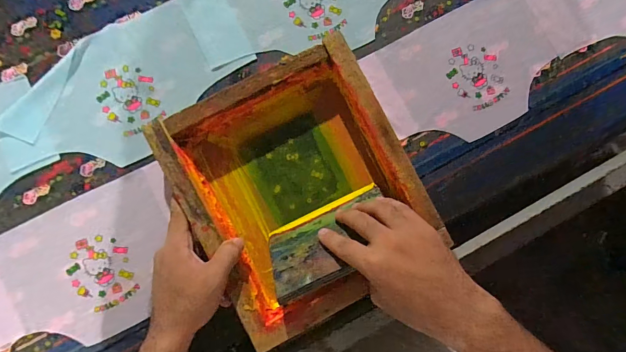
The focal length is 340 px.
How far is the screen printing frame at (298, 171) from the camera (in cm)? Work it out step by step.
Edges: (237, 83), (353, 303)
Physical size ≈ 29.7 cm
Apparent size = √((353 − 237)² + (303 − 83)²) = 249 px
Depth = focal length × physical size / apparent size = 340 × 29.7 / 249 = 40.6 cm
